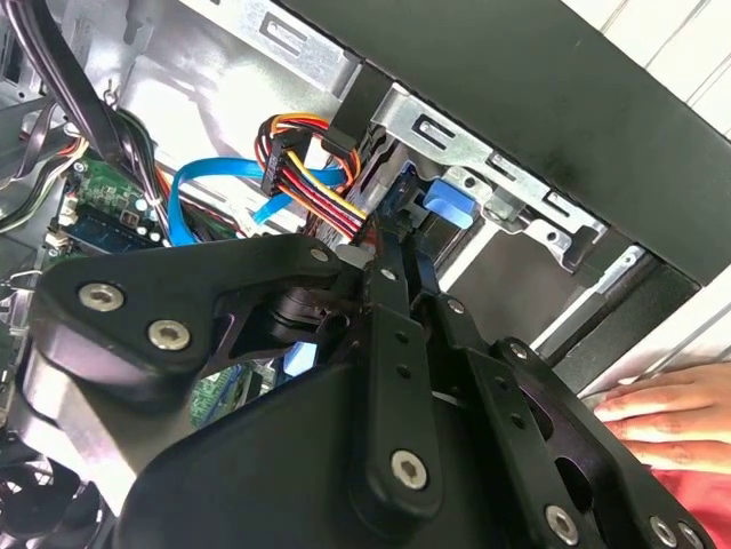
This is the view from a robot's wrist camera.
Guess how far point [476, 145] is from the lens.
13.0 cm
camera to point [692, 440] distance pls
35.5 cm
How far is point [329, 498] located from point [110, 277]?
5.1 cm
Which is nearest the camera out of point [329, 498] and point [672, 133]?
Point [329, 498]
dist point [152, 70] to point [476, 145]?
23.6 cm
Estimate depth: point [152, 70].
27.7 cm
